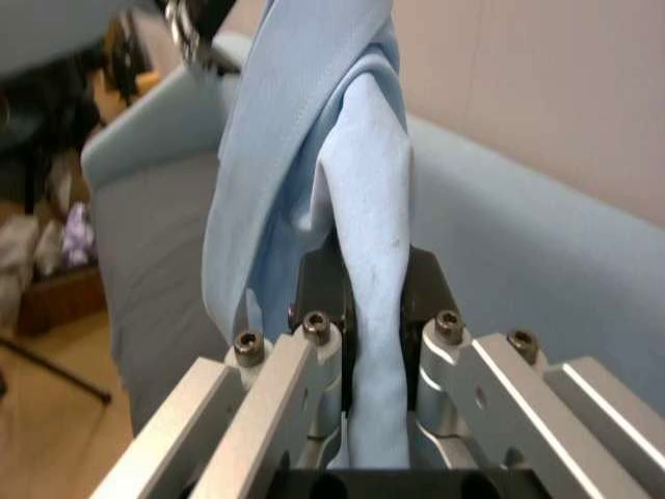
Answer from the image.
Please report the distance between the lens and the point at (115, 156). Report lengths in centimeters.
132.8 centimeters

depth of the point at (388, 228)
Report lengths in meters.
0.112 meters

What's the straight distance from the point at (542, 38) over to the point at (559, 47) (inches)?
1.1 inches

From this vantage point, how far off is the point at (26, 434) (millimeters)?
1159 millimeters

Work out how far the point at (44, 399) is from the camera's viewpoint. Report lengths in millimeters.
1229 millimeters

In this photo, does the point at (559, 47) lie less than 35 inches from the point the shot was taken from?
yep

